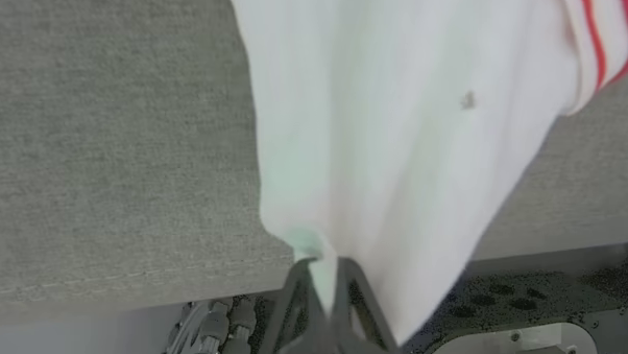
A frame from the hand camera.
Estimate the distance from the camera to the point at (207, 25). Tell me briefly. About 5.9 inches from the camera.
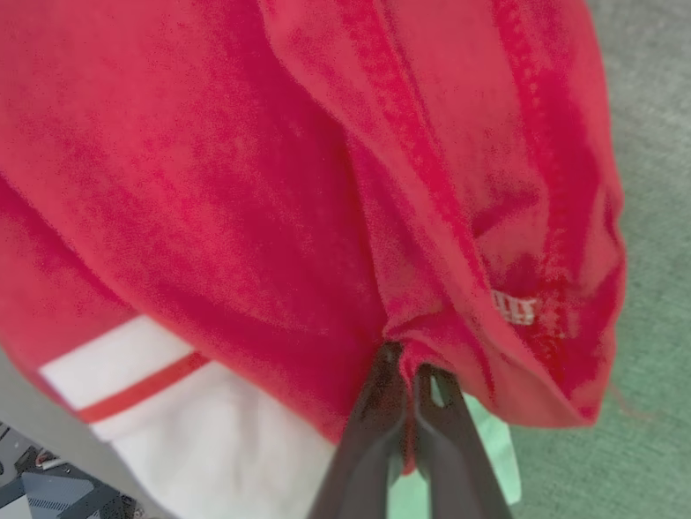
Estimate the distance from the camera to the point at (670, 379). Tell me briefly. About 3.2 inches from the camera.
